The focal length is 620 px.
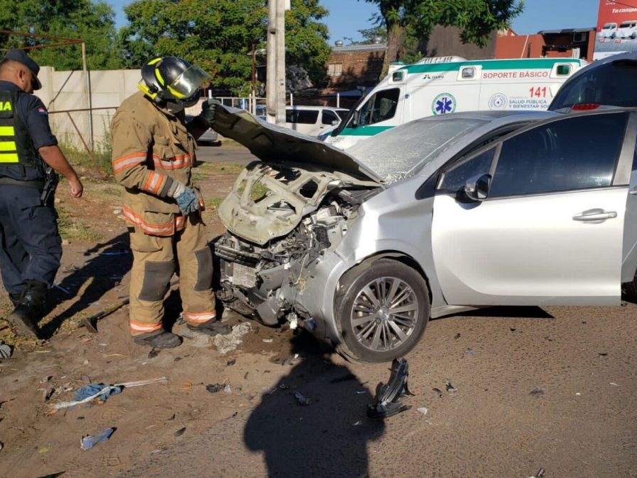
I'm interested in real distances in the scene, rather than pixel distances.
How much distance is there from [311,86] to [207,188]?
107ft

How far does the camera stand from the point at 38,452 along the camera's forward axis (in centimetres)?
327

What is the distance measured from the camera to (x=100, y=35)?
38891 millimetres

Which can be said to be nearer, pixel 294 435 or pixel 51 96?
pixel 294 435

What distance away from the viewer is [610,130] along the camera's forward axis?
4.71 m

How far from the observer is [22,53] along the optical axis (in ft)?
15.4

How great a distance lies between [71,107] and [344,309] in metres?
16.4

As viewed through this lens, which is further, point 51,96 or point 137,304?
point 51,96

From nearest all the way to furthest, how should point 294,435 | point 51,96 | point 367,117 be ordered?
point 294,435 < point 367,117 < point 51,96

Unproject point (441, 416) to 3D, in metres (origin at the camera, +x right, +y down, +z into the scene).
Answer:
(0.70, 1.02, 3.53)

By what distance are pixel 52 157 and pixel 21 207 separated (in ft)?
1.42

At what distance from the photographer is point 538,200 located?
4408mm

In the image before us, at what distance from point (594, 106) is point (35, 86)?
14.9ft

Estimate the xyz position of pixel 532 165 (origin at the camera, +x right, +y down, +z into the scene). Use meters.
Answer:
(1.58, -0.54, 4.53)

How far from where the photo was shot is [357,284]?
13.3ft

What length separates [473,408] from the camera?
11.9 ft

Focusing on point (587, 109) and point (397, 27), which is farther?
point (397, 27)

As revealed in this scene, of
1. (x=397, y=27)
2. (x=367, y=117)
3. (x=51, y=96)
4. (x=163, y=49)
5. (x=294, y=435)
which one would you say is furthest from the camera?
(x=163, y=49)

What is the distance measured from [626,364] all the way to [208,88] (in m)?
36.4

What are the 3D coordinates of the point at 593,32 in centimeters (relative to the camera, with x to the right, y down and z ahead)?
(1727, -1294, 3840)

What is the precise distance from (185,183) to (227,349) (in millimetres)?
1269

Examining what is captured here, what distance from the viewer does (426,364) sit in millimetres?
4240

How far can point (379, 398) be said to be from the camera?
12.0 ft
